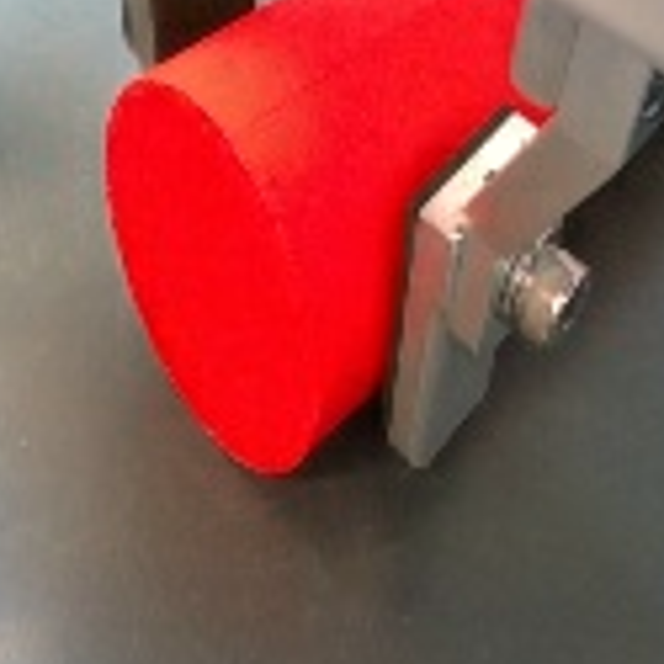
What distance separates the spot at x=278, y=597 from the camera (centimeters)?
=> 12.9 centimeters
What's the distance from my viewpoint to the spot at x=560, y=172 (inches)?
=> 4.3 inches
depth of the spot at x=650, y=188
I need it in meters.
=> 0.196 meters
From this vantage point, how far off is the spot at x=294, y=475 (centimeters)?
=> 14.2 centimeters
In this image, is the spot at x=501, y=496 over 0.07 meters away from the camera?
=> yes
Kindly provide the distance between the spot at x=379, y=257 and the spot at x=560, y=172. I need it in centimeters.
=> 3.0 centimeters
